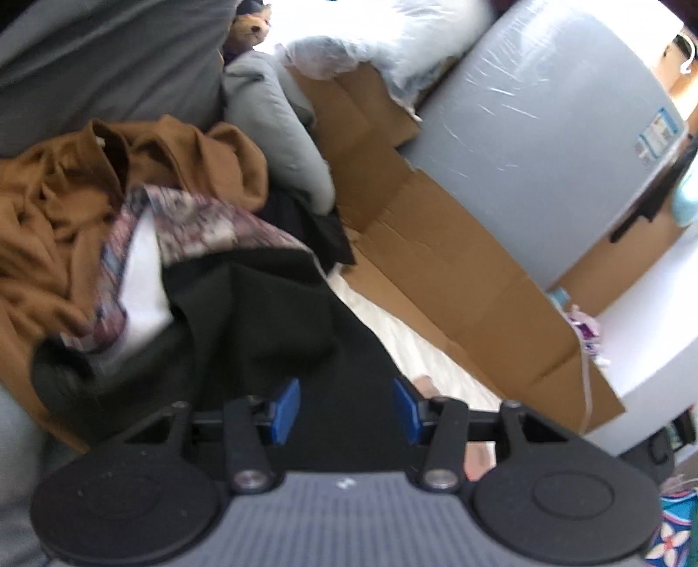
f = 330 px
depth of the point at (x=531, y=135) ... 0.475 meters.
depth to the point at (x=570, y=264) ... 0.571 meters.
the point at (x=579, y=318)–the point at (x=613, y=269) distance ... 0.318 meters.
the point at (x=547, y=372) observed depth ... 0.615 meters.
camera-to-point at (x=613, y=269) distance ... 0.712 meters.
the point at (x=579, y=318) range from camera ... 0.596 meters.
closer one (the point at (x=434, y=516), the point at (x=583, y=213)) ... The point at (x=434, y=516).
